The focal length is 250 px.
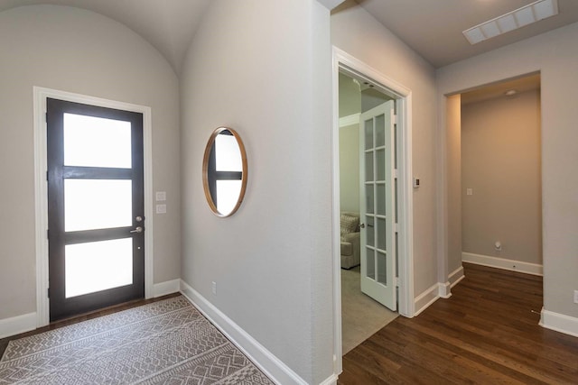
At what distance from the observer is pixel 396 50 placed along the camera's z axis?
246 centimetres

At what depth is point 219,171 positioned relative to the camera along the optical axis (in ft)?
8.05

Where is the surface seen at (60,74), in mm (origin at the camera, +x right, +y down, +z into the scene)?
(-2371, -1225, 2594)

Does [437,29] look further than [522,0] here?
Yes

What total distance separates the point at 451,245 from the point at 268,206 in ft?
9.08

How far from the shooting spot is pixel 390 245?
2.70 meters

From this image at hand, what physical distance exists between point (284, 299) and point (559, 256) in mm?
2625

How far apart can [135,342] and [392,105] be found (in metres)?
3.35

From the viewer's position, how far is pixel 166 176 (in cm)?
327

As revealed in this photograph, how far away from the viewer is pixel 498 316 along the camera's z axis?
2.59 m

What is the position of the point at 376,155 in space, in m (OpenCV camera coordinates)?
(1.02, -0.43, 2.93)

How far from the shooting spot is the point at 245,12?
2045 millimetres

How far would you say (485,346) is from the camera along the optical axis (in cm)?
210

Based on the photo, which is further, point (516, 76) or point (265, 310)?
point (516, 76)

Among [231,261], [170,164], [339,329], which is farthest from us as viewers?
[170,164]

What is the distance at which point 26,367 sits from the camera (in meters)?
1.92

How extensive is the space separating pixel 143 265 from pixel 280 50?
9.66 ft

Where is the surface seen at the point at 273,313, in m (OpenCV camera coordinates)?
(-0.11, 0.87, 1.81)

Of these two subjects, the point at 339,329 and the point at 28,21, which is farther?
the point at 28,21

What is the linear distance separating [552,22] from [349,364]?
11.2 ft

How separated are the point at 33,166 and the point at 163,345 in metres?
2.15

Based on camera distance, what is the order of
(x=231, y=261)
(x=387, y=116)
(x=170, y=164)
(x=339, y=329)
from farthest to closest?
(x=170, y=164), (x=387, y=116), (x=231, y=261), (x=339, y=329)

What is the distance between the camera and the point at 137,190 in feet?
10.1
